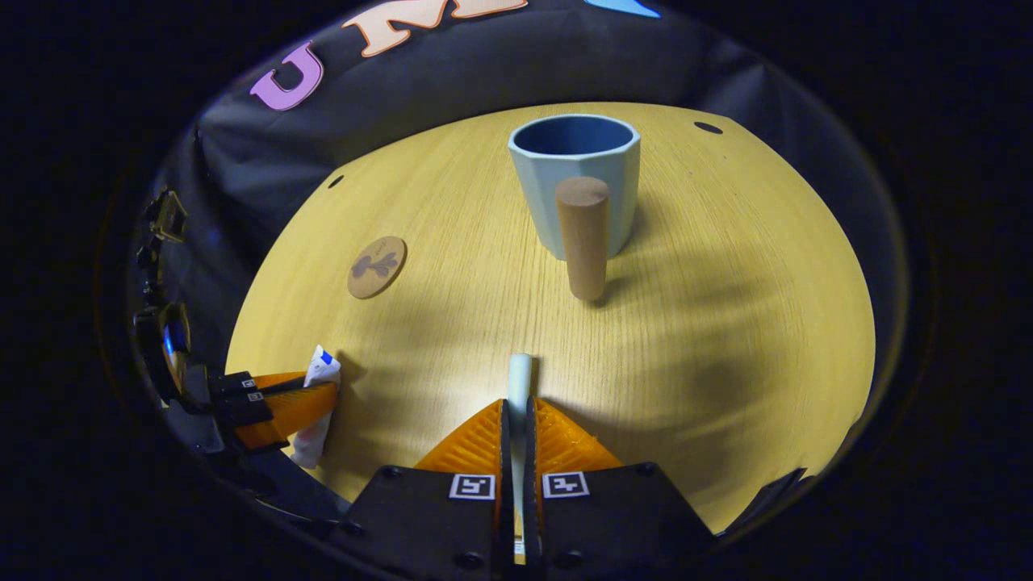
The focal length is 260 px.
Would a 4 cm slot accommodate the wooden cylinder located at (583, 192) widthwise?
Yep.
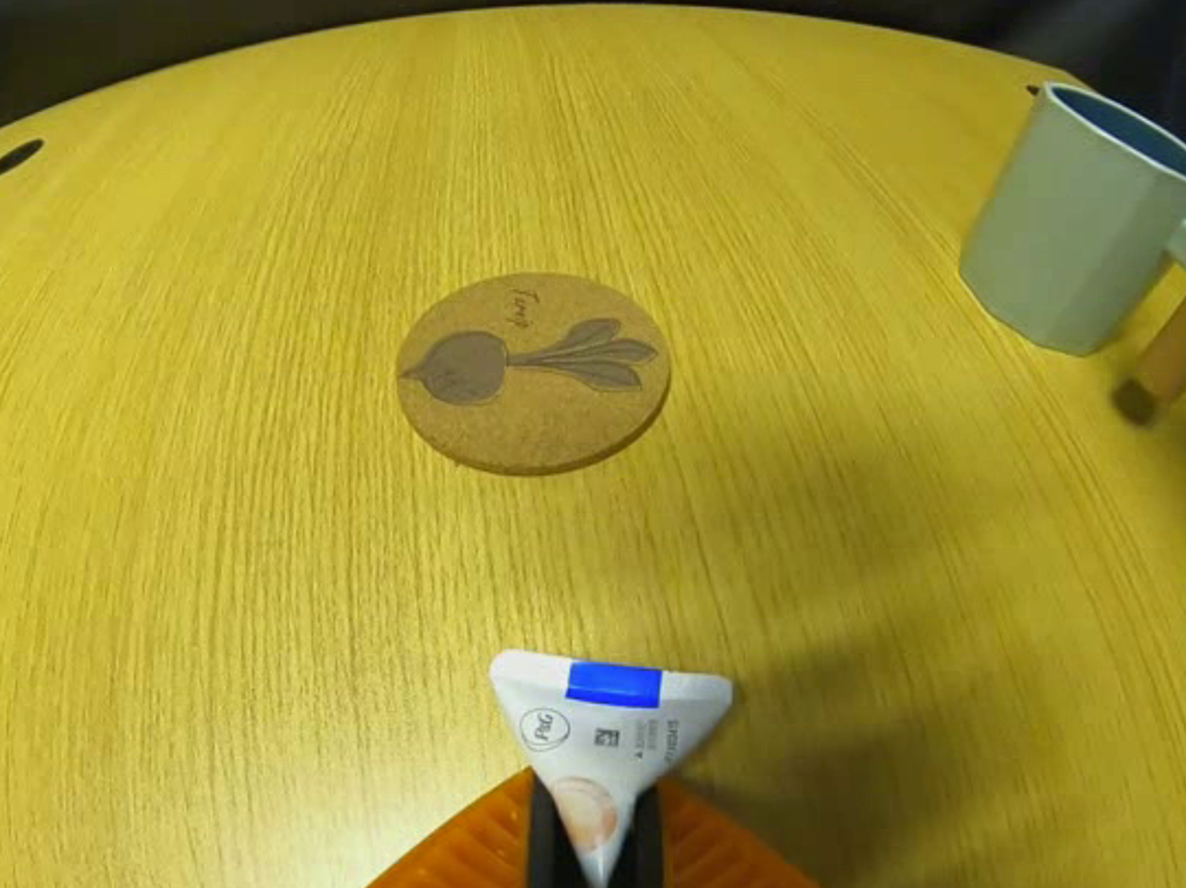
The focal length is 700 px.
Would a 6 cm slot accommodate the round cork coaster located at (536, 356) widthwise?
Nope.
